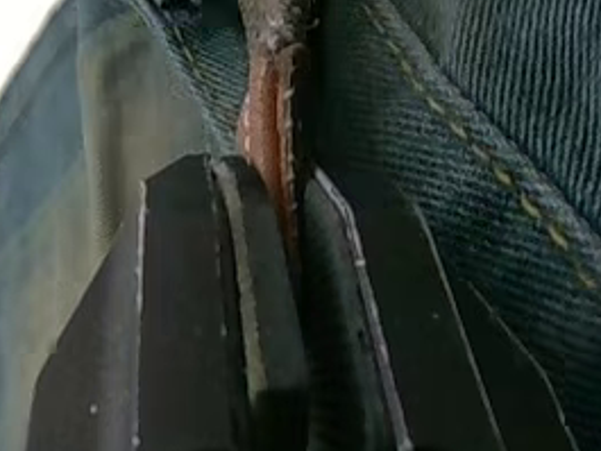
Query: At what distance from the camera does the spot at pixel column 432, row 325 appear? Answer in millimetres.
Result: approx. 68 mm
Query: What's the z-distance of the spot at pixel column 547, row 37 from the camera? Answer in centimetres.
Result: approx. 9.6 cm
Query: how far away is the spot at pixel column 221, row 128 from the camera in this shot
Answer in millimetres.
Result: approx. 125 mm
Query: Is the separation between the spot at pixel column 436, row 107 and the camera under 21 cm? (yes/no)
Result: yes
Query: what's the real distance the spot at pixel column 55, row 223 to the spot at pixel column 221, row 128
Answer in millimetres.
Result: approx. 189 mm
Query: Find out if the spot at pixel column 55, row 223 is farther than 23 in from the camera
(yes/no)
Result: no
